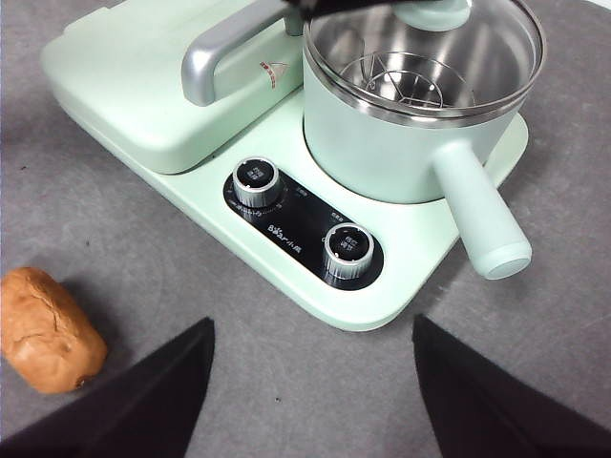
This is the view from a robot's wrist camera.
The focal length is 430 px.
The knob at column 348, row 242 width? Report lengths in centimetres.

It's about 3.2 cm across.

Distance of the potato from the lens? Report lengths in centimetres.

27.4 cm.

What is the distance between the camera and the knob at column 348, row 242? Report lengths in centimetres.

It's 28.4 cm away.

